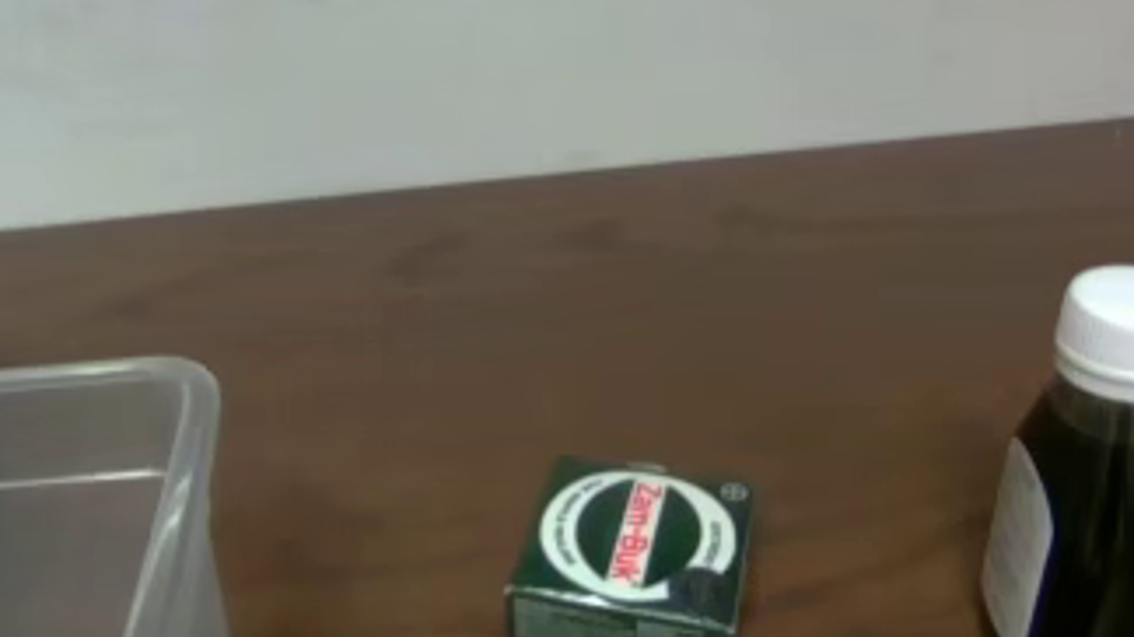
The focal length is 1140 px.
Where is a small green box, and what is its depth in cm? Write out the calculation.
Position in the image: (635, 554)
Opposite edges: (527, 546), (740, 588)
Apparent size = sqrt((740 - 527)^2 + (588 - 546)^2) = 217 px
Actual size: about 6.0 cm
Distance from the camera = focal length * actual size / apparent size = 1140 * 6.0 / 217 = 31.5 cm
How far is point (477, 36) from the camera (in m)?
0.572
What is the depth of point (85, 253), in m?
0.581
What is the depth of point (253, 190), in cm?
60.9
